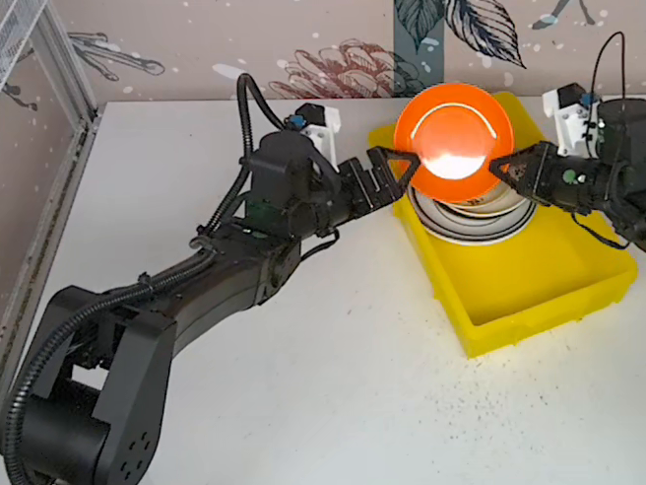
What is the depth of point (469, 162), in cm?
92.1
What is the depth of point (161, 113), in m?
1.251
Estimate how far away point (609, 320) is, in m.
0.978
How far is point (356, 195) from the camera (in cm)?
82.0
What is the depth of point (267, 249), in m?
0.685
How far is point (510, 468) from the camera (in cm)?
85.6
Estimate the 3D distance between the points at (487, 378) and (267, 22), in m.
0.660
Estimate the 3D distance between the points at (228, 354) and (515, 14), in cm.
69.2
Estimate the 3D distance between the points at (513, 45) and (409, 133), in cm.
39.9
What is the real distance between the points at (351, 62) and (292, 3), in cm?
15.2
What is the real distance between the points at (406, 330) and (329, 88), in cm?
49.6
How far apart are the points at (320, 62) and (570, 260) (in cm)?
53.6
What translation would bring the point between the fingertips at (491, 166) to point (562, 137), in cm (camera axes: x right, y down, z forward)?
7.4, -3.4, -7.0
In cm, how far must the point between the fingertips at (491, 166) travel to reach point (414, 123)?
11.4
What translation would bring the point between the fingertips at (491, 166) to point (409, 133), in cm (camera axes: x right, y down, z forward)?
-10.6, -4.1, -0.4
